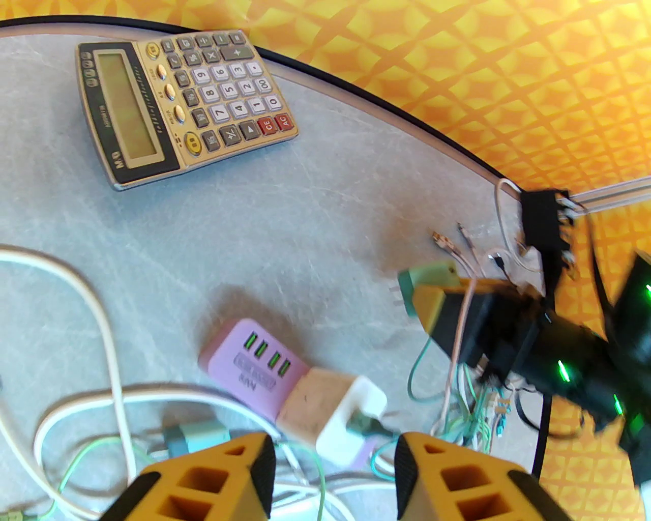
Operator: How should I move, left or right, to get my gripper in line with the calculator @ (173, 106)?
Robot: Left, I think.
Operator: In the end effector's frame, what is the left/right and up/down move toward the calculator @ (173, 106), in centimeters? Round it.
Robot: It's 10 centimeters left and 10 centimeters up in the gripper's frame.
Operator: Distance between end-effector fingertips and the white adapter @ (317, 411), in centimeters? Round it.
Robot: Looks like 11 centimeters.
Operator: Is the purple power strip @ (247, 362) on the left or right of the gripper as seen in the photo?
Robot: Left.
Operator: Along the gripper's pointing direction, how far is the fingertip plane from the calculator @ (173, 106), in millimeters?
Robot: 189 millimeters forward.
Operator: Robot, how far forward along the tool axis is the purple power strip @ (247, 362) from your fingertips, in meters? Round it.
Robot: 0.11 meters from the fingertips.
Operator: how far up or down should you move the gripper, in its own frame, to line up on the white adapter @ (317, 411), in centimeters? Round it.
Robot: Move the gripper 8 centimeters down.
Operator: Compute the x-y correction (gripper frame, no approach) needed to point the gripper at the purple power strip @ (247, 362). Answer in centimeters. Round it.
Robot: You'd move 4 centimeters left and 7 centimeters down.
